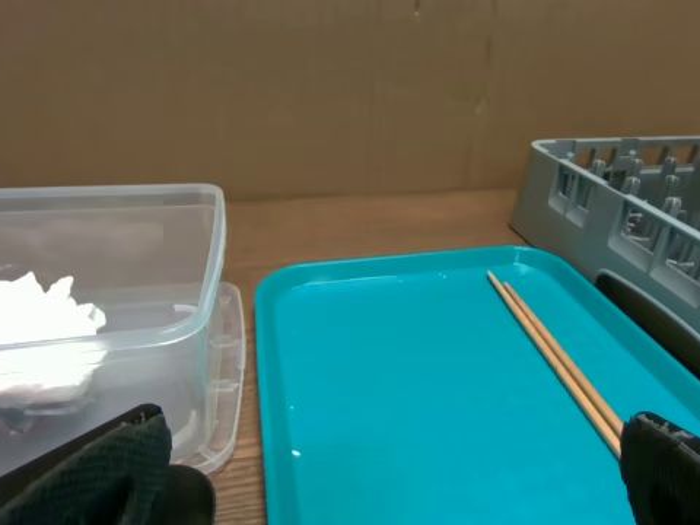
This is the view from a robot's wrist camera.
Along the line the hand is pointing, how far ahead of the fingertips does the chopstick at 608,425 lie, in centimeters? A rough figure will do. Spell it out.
Sixteen centimetres.

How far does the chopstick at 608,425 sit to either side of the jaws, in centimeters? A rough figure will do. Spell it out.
Right fourteen centimetres.

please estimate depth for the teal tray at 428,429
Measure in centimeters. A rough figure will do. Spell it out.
Thirty centimetres.

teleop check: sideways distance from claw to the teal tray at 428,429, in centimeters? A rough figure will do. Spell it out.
Right two centimetres.

